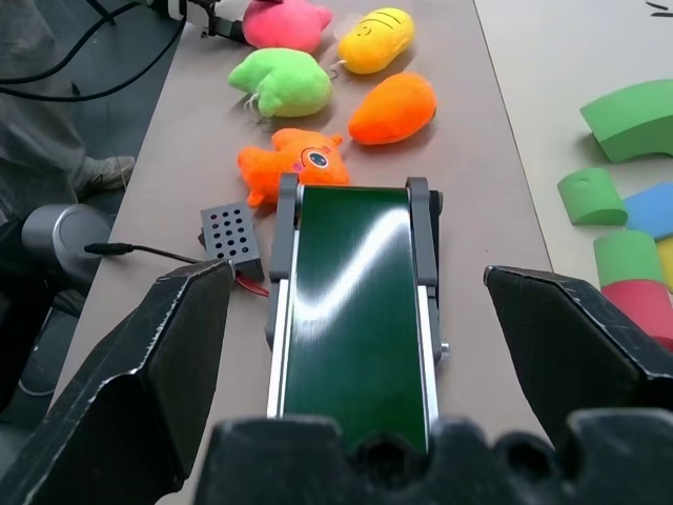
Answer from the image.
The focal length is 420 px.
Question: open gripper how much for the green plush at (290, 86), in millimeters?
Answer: 88 millimeters

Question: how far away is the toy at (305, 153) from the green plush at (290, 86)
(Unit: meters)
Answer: 0.091 meters

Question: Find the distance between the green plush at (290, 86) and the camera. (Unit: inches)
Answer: 15.7 inches

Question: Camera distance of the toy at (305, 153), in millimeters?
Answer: 349 millimeters

